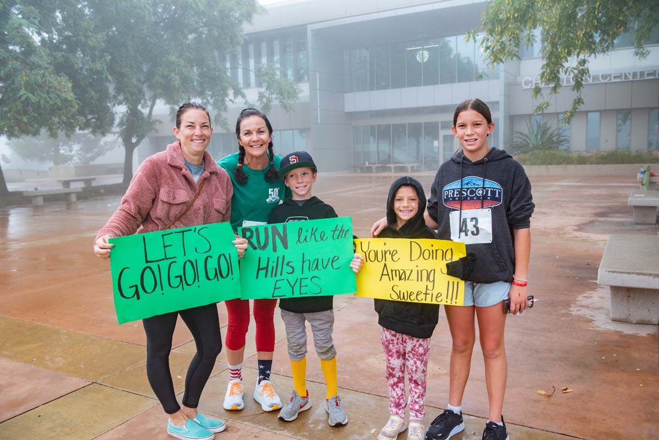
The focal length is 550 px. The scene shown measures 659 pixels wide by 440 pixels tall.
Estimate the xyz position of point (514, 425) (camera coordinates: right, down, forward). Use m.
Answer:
(1.07, 1.19, 3.16)

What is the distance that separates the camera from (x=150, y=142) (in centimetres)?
4434

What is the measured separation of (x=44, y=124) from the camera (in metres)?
18.4

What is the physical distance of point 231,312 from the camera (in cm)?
352

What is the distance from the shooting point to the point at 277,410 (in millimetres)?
3459

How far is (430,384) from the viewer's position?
3795 millimetres

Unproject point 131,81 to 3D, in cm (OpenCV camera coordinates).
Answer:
(-783, -547, 2161)

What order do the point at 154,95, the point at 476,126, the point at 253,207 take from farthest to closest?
the point at 154,95
the point at 253,207
the point at 476,126

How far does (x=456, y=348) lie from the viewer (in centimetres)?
305

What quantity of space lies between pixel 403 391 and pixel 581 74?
11.1 metres

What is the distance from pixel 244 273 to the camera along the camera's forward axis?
3312 millimetres

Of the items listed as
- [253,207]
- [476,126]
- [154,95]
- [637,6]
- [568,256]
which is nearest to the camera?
[476,126]

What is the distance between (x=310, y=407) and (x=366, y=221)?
809 cm

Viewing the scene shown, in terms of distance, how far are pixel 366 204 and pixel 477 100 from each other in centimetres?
1223

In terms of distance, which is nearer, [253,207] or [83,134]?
[253,207]

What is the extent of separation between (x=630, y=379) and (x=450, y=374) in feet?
5.01

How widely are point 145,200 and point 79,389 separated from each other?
5.71 feet

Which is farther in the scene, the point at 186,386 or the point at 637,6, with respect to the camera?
the point at 637,6

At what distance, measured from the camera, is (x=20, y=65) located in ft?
54.4

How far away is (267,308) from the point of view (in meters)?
3.55

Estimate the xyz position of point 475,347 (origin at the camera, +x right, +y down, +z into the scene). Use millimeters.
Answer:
(1211, 1058, 4520)

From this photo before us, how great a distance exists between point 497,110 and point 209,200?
31.6 metres

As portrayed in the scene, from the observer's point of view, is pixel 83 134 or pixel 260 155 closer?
pixel 260 155
